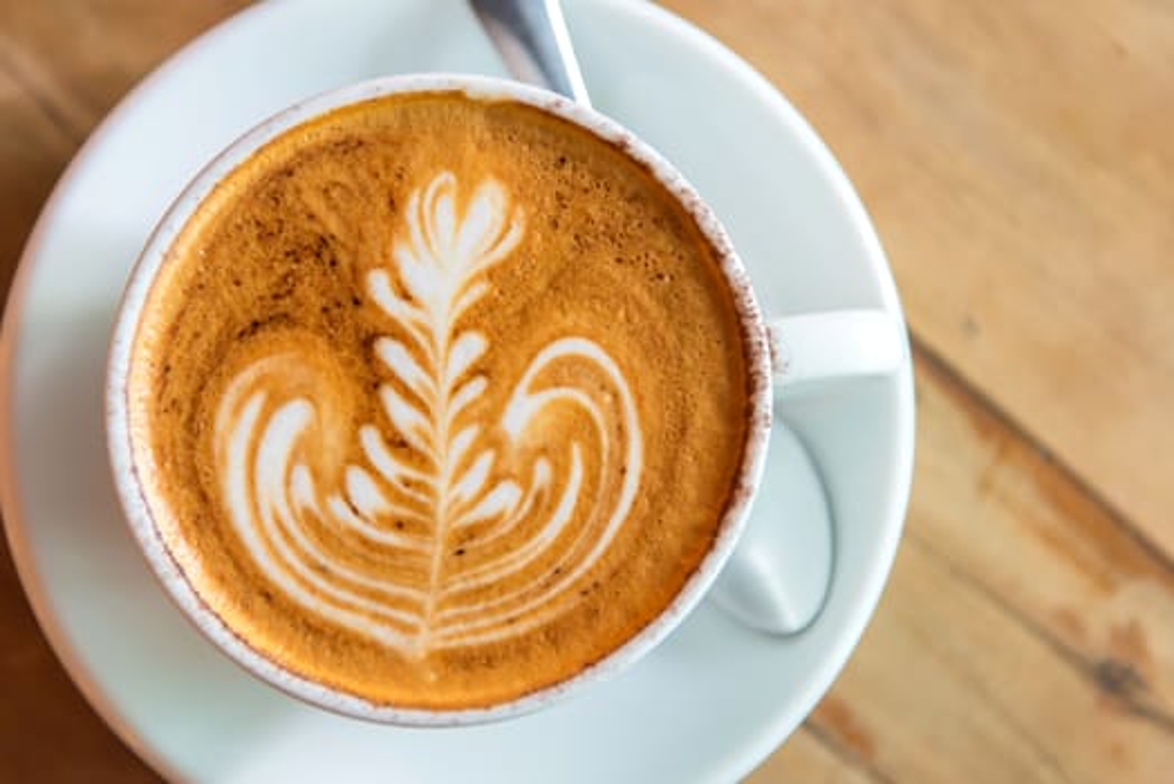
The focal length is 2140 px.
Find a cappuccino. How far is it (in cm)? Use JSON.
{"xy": [440, 402], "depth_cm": 30.6}
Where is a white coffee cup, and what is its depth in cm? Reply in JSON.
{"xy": [771, 377], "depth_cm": 30.7}
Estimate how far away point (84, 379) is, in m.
0.32
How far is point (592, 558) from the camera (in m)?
0.31
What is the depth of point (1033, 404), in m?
0.37
